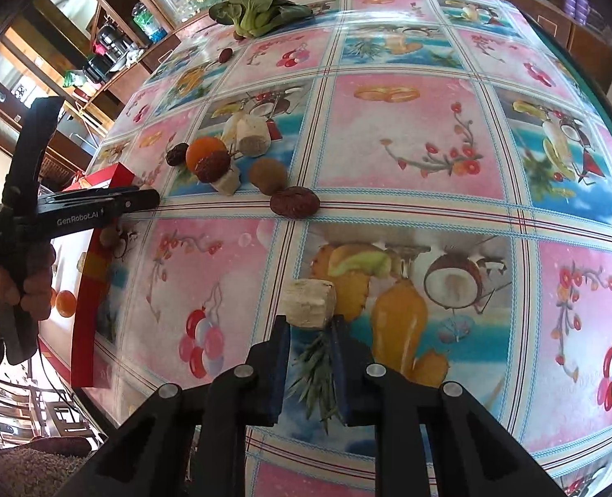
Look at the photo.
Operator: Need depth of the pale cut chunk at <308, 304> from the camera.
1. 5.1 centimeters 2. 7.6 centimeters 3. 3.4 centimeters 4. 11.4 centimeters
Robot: 4
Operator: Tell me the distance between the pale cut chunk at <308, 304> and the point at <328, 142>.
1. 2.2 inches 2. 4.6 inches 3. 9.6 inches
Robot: 2
